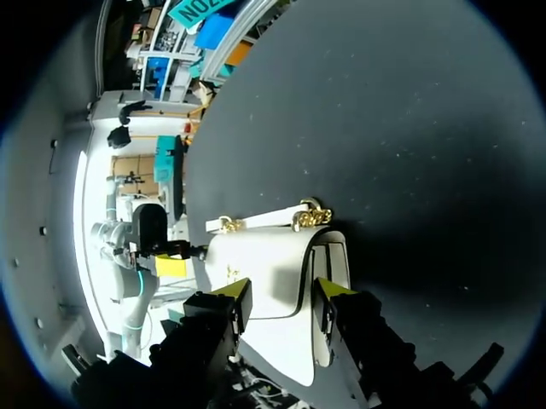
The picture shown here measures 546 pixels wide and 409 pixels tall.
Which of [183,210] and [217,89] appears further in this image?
[217,89]

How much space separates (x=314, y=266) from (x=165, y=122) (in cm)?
367.0

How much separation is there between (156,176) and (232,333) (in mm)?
1630

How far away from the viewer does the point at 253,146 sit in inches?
9.56

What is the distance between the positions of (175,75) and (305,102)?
3.541m

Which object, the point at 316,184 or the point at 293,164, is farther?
the point at 293,164

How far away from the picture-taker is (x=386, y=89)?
98 millimetres

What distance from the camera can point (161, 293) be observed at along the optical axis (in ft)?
4.714

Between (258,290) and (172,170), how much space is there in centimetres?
139.4

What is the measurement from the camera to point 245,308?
0.299 ft

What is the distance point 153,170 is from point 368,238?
11.302 ft

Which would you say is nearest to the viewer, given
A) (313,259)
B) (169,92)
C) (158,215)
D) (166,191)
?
(313,259)

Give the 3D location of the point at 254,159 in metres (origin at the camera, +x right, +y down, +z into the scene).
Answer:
(-0.039, -0.072, 0.242)

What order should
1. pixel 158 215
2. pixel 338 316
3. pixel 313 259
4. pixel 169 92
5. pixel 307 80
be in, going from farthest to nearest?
1. pixel 169 92
2. pixel 158 215
3. pixel 307 80
4. pixel 313 259
5. pixel 338 316

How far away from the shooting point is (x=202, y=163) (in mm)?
465

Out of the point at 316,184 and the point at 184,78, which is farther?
the point at 184,78

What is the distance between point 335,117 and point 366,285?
0.144 m

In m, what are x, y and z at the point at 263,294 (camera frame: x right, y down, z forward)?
(-0.015, 0.064, 0.129)

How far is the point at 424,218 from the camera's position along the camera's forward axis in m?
0.090

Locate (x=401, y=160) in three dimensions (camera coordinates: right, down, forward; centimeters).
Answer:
(8.1, -3.5, 10.0)

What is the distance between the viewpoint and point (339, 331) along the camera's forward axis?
2.31 inches

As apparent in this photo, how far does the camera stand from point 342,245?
0.126 m

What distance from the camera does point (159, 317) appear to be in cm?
205.8
